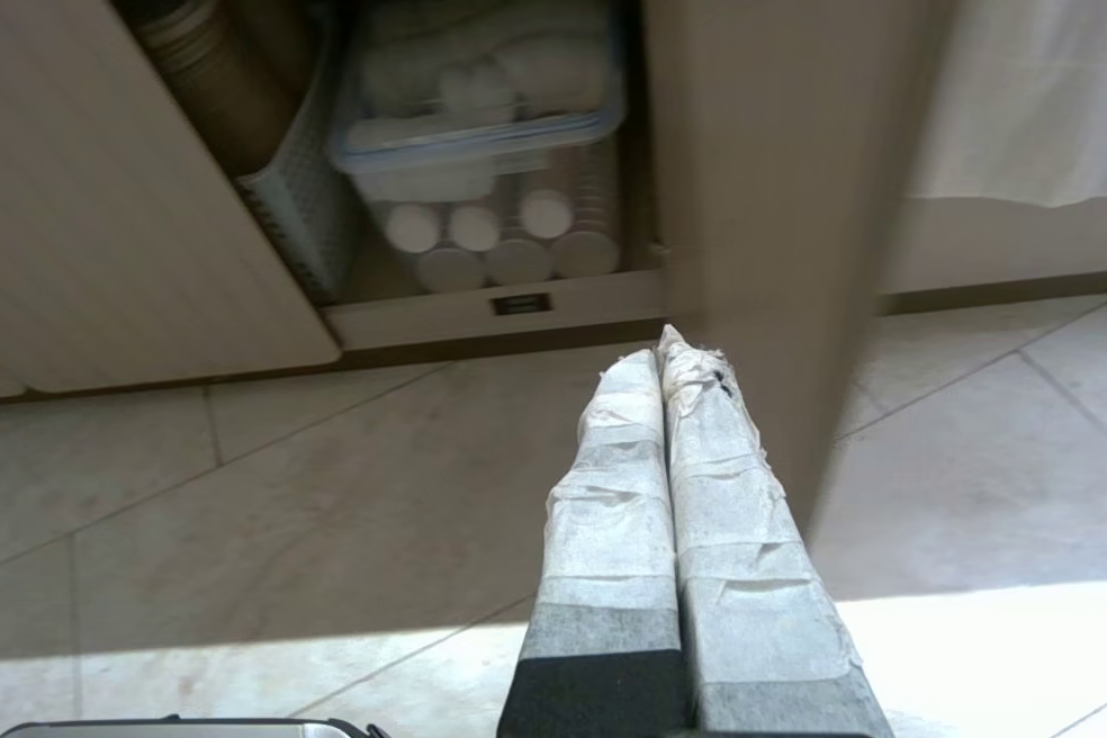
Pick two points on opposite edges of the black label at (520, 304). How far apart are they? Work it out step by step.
Real span ≈ 7.2 cm
Opposite edges: (492, 307), (550, 301)
Span in the image = √((550 - 492)² + (307 - 301)²) = 58 px
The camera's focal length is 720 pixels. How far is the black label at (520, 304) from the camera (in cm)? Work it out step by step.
Depth = focal length · real span / span in the image = 720 · 7.2 / 58 = 89.4 cm
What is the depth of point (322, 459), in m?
0.893
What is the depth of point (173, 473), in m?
0.907
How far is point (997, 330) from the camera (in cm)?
88.5
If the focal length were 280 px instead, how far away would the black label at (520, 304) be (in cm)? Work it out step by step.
Depth = focal length · real span / span in the image = 280 · 7.2 / 58 = 34.8 cm
